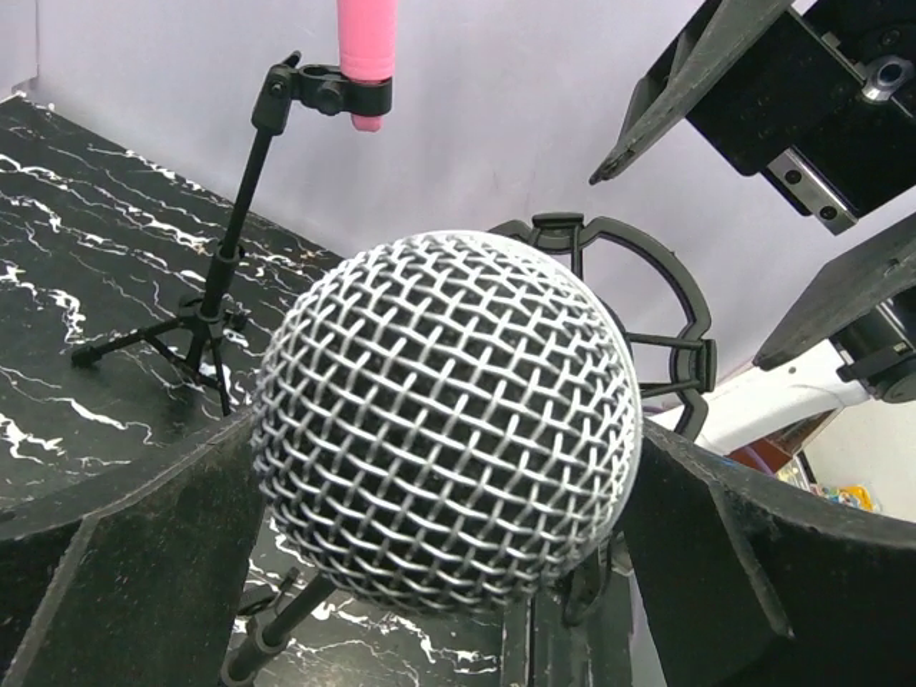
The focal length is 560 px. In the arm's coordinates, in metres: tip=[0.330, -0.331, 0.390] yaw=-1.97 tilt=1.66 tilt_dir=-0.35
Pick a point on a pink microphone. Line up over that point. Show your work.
Pink microphone: pixel (367, 22)
Where the gripper would land: (244, 654)
Gap right in the picture ≈ -0.053 m (measured parallel to the ground, though from here the point appears right of the landing spot)
Gap up in the picture ≈ 0.255 m
Picture right, in the arm's axes = (cos(yaw), sin(yaw)) = (cos(-1.97), sin(-1.97)) = (-0.389, -0.921)
Picture up, in the arm's axes = (-sin(yaw), cos(yaw)) = (0.921, -0.389)
Move = gap right × picture right + gap up × picture up = -0.053 × (-0.389, -0.921) + 0.255 × (0.921, -0.389) = (0.255, -0.050) m
New position = tip + move = (0.330, -0.331) + (0.255, -0.050) = (0.585, -0.381) m
Length of the move = √(0.255² + (-0.050)²) = 0.260 m
Lined up already (within 0.02 m)? 0.260 ≥ 0.02, so no
